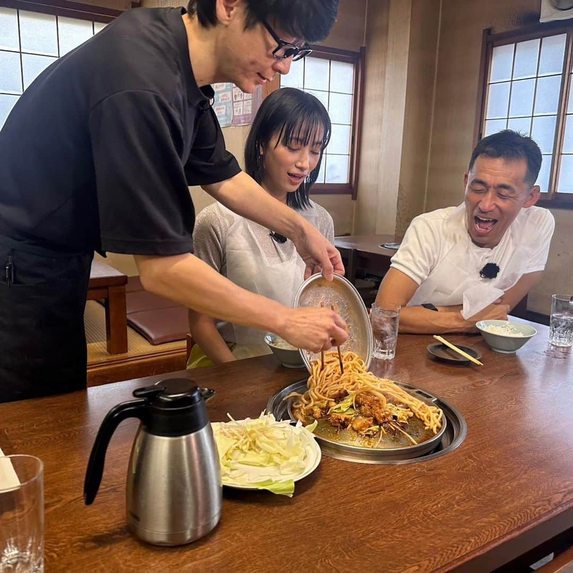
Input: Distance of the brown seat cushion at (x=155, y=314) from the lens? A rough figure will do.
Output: 3.4 meters
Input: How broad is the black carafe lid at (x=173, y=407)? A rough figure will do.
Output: 0.1 meters
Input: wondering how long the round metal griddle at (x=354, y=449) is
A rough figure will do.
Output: 0.3 meters
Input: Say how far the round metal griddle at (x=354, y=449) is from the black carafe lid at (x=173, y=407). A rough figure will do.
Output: 0.4 meters
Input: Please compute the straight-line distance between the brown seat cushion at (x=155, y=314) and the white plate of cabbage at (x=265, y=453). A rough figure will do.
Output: 2.2 meters
